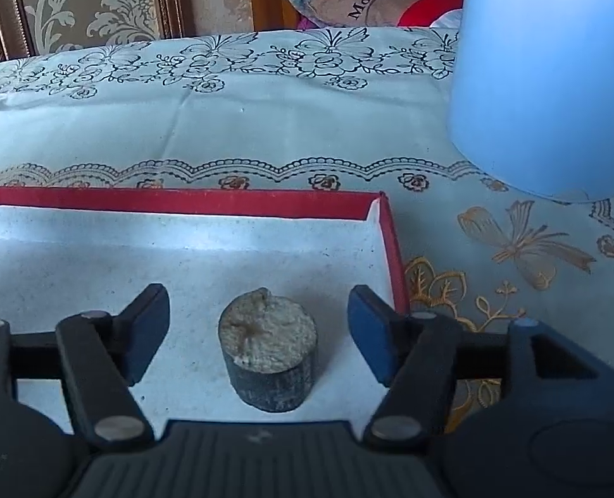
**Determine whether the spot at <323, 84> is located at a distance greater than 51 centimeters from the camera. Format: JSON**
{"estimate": false}

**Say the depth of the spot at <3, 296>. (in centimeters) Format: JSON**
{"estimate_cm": 20.6}

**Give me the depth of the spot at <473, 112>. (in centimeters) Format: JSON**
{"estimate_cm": 27.9}

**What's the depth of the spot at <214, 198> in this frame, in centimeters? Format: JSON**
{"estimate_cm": 21.6}

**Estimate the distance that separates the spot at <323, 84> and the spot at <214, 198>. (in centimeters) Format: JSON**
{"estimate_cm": 20.5}

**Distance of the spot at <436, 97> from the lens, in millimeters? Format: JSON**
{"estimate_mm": 356}

